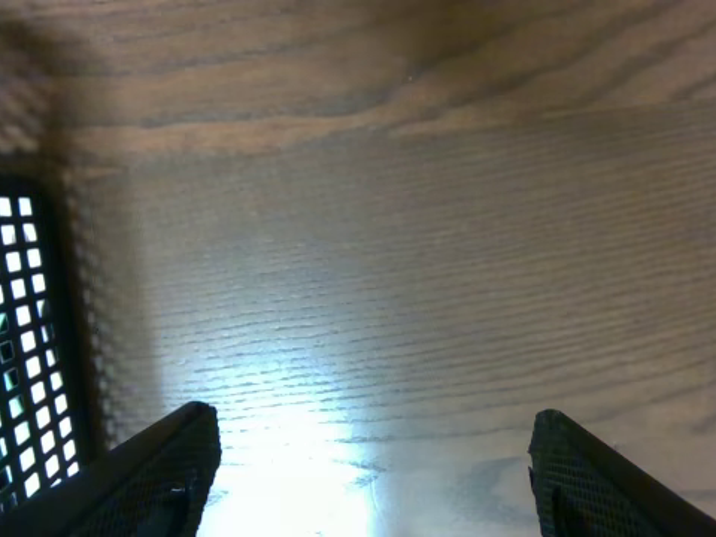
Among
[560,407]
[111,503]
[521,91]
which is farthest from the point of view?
[560,407]

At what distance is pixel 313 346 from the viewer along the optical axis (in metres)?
0.260

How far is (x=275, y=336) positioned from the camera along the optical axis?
10.25 inches

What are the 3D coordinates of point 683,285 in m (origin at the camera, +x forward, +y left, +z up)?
(0.248, -0.172, -0.009)

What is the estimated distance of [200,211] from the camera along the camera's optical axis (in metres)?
0.253

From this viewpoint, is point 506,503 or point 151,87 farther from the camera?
point 506,503

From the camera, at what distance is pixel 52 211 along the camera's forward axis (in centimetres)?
25.5

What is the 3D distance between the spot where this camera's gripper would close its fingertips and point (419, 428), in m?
0.181

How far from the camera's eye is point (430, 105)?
9.49 inches

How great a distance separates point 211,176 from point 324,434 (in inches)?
5.94

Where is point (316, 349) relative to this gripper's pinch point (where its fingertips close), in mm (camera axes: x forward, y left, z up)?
(166, 24, -9)

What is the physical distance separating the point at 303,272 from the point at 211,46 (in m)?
0.122

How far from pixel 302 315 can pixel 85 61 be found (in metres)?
0.168

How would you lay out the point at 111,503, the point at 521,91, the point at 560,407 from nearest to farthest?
1. the point at 111,503
2. the point at 521,91
3. the point at 560,407

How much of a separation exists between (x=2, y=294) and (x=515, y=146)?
0.244 meters

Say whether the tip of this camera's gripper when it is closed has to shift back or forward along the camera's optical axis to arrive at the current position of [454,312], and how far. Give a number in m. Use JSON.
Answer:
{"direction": "forward", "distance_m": 0.160}

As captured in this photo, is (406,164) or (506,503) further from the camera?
(506,503)

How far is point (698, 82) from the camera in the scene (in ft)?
0.768

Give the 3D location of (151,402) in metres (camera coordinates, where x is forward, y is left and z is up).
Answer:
(0.268, 0.113, -0.073)

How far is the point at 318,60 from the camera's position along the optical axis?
24.0cm

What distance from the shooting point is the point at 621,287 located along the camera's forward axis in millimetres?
250

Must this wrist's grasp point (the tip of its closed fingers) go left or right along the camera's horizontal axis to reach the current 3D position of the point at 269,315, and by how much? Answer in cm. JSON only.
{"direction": "left", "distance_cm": 4.9}

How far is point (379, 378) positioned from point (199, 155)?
0.491ft

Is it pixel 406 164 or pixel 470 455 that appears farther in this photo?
pixel 470 455

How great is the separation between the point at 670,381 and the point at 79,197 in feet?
1.078

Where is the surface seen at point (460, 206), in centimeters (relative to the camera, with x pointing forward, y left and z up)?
(24.7, -5.3, 3.2)

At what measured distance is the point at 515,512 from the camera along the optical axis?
0.883ft
